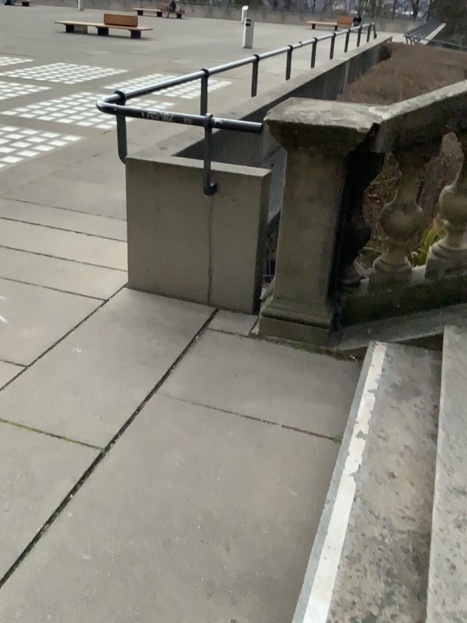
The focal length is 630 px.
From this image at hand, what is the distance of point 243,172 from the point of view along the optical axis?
313 centimetres

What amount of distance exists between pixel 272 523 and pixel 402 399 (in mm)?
820

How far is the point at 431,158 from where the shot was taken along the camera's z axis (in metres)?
2.92

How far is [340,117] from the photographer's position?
2727mm

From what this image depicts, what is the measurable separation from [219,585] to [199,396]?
980 millimetres

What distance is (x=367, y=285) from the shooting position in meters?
3.27

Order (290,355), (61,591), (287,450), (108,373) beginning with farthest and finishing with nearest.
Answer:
(290,355) → (108,373) → (287,450) → (61,591)

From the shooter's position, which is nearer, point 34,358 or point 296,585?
point 296,585

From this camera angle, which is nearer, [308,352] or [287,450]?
[287,450]

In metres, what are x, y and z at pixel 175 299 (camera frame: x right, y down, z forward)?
(-0.33, -0.07, 3.58)

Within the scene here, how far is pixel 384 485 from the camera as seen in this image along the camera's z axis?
7.17ft

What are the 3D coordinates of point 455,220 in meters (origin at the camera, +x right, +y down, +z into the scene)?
(1.06, -0.44, 3.02)

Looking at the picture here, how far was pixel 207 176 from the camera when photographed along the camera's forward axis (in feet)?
10.5

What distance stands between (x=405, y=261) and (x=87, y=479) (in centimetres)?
189

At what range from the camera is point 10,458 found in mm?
2329

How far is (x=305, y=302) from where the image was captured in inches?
125

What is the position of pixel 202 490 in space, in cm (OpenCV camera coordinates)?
(-11, 64, 228)

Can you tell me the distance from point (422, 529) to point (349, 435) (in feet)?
1.63

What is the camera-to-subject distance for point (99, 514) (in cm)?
214

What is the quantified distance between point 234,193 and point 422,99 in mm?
1000

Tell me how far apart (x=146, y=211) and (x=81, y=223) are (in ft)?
4.07

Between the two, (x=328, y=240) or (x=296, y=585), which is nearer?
(x=296, y=585)

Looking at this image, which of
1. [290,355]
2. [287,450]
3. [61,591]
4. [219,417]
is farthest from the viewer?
[290,355]
